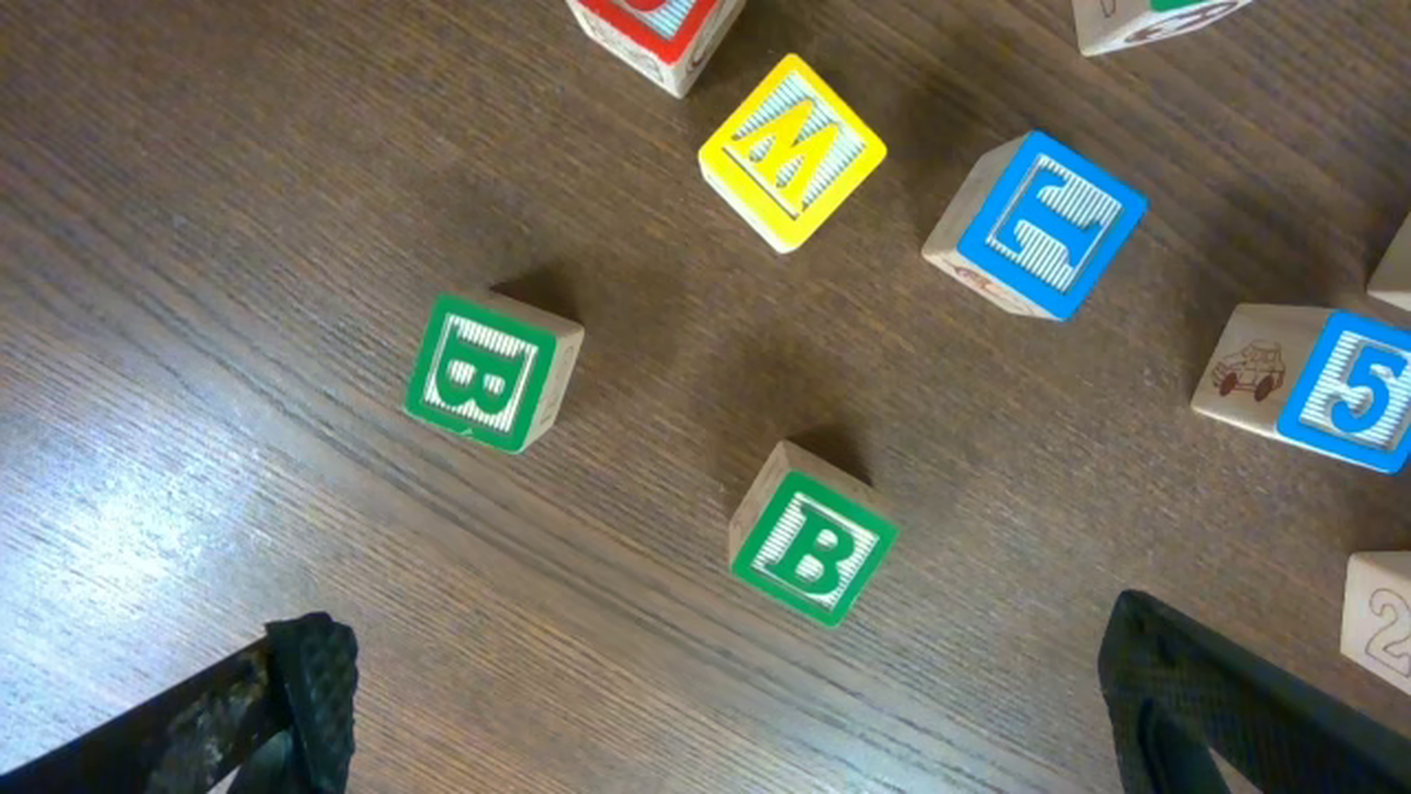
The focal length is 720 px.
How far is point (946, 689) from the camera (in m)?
0.205
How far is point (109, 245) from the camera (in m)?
0.195
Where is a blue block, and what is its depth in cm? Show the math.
Location: (1046, 234)
Endpoints: (1012, 287), (1092, 163)
Span in the image = sqrt((1092 - 1012)^2 + (287 - 163)^2) = 148 px
Real span ≈ 3.0 cm
Distance = focal length * real span / span in the image = 720 * 3.0 / 148 = 14.6 cm
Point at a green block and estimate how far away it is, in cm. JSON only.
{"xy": [810, 530], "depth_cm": 16.7}
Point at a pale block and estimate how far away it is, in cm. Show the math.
Location: (1379, 572)
Endpoints: (1375, 554), (1375, 673)
Span in the image = 673 - 554 = 119 px
Real span ≈ 3.2 cm
Distance = focal length * real span / span in the image = 720 * 3.2 / 119 = 19.4 cm
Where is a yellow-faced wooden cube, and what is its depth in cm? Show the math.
Location: (790, 153)
Endpoints: (735, 208), (841, 102)
Span in the image = sqrt((841 - 735)^2 + (208 - 102)^2) = 150 px
Real span ≈ 3.1 cm
Distance = focal length * real span / span in the image = 720 * 3.1 / 150 = 14.9 cm
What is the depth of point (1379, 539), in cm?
19.2
